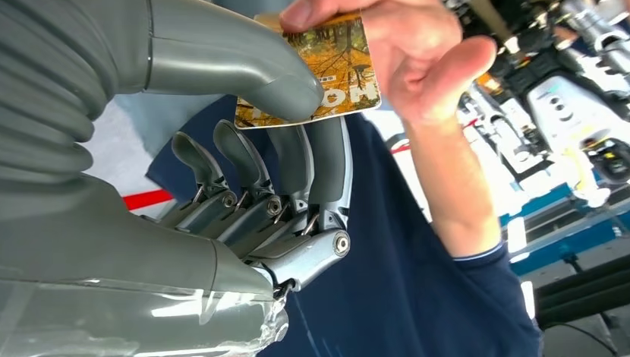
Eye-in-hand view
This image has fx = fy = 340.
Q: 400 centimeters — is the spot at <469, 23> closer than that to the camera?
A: yes
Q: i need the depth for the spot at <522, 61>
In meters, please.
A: roughly 1.782 meters
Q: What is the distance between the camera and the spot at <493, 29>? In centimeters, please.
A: roughly 190.5 centimeters
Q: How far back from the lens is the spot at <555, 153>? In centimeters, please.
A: roughly 174.8 centimeters
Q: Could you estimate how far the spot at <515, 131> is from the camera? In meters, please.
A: roughly 1.893 meters
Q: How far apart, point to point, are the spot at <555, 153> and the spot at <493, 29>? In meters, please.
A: roughly 0.767 meters
